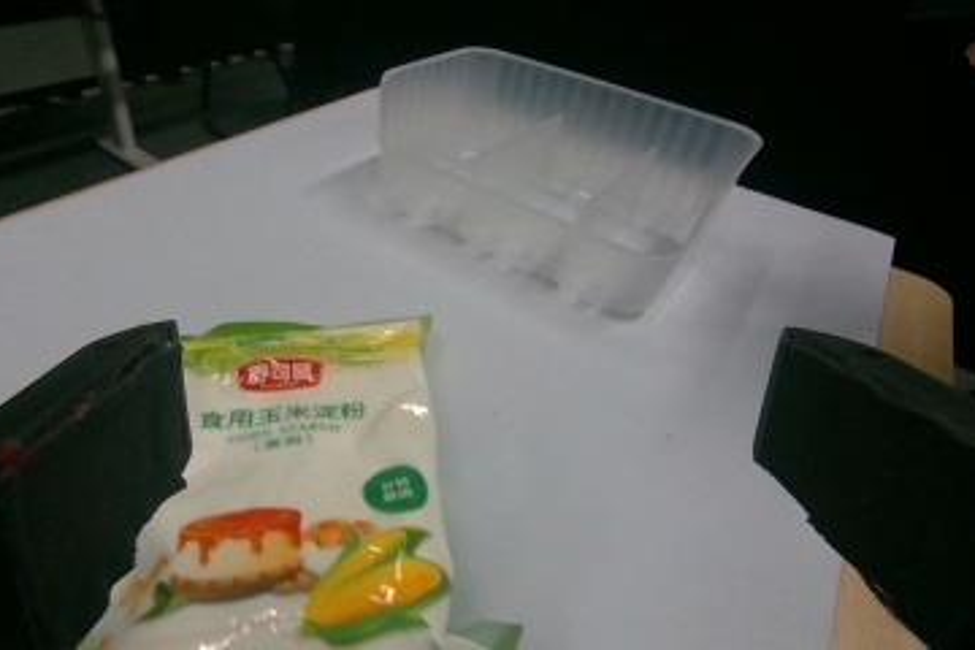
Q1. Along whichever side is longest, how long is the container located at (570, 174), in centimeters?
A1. The overall length of the container located at (570, 174) works out to 24.8 centimeters.

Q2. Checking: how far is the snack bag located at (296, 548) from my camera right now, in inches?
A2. The camera sees the snack bag located at (296, 548) at a depth of 7.5 inches.

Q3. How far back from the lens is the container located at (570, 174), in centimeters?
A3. The distance between the lens and the container located at (570, 174) is 47.4 centimeters.

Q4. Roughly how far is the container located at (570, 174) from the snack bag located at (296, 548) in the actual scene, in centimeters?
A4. The straight-line distance between the container located at (570, 174) and the snack bag located at (296, 548) is 38.0 centimeters.

